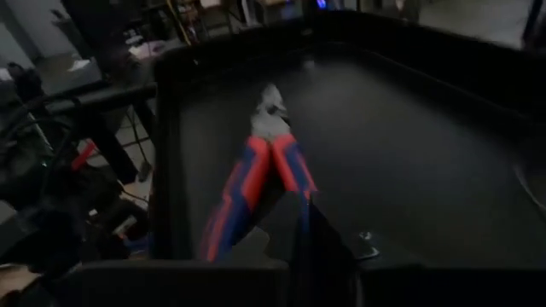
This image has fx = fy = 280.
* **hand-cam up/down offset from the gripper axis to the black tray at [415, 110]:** 0.5 in up
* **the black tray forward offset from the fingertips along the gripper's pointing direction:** 4.4 in
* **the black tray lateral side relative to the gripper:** right
